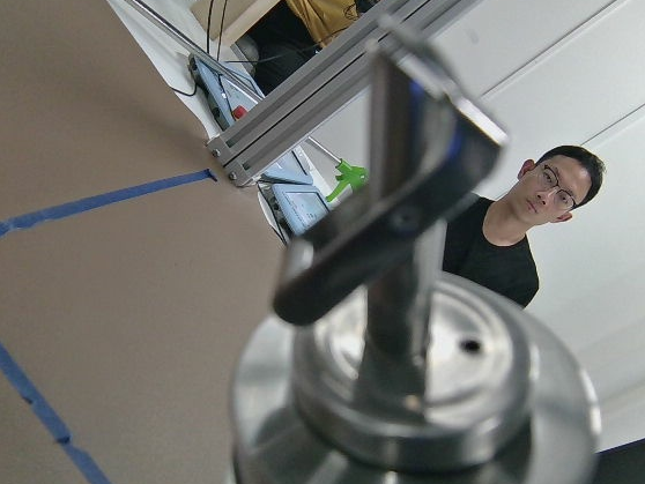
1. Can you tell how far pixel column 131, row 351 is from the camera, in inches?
That's 14.5 in.
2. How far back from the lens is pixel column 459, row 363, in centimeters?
About 12.8 cm from the camera.
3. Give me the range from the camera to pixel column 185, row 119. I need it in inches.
It's 25.2 in away.
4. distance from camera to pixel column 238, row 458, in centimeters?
Maybe 13.1 cm.
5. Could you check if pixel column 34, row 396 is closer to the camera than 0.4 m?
yep
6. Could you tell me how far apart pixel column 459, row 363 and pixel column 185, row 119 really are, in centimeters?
My estimate is 57.6 cm.
